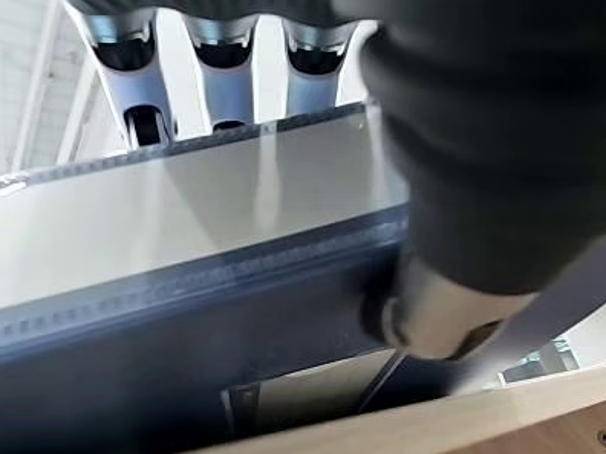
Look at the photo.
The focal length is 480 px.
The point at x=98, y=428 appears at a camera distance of 0.104 m.
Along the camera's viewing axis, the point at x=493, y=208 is 0.068 m out.
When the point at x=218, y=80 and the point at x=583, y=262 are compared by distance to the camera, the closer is the point at x=583, y=262.
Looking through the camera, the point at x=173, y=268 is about 0.088 m away.
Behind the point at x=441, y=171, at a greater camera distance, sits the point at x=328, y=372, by 0.058 m.
